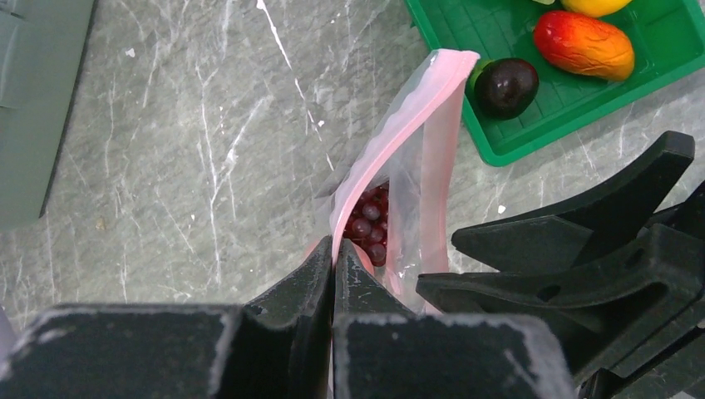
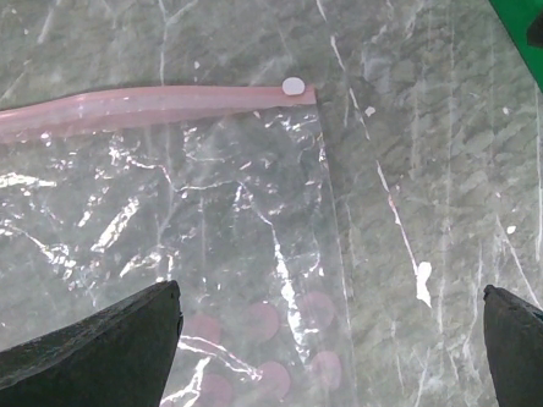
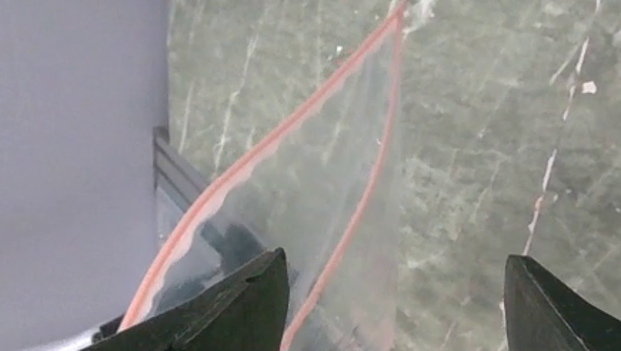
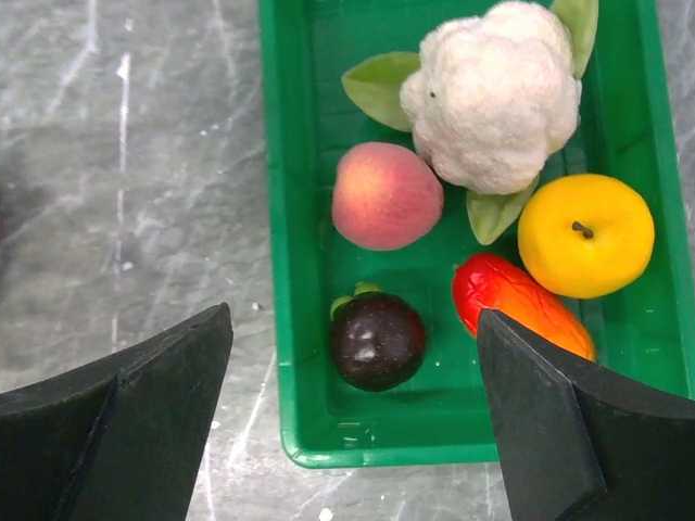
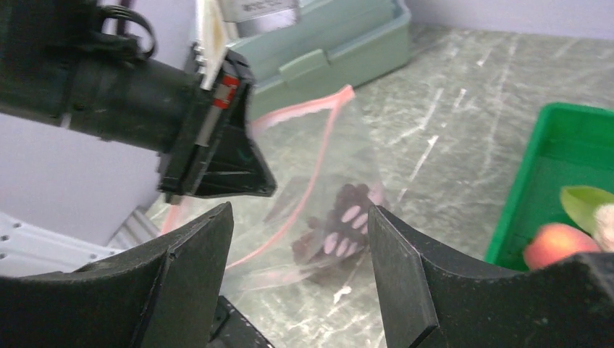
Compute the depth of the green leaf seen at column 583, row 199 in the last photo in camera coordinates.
38.6cm
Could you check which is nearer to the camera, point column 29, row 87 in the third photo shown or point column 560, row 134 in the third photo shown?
point column 560, row 134 in the third photo shown
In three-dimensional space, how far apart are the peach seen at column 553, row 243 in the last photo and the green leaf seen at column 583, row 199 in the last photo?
9.5cm
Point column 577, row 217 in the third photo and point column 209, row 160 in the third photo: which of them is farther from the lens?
point column 209, row 160 in the third photo
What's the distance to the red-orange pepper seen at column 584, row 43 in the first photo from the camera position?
36.7cm
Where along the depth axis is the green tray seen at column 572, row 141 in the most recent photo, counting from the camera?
45.2cm
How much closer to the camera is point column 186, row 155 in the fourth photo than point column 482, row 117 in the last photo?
15.0cm
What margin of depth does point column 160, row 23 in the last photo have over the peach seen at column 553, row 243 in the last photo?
29.9cm
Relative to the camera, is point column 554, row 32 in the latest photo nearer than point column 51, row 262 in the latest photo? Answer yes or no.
no
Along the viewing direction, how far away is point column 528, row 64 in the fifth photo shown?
55.2cm
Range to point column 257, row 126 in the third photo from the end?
57.3cm
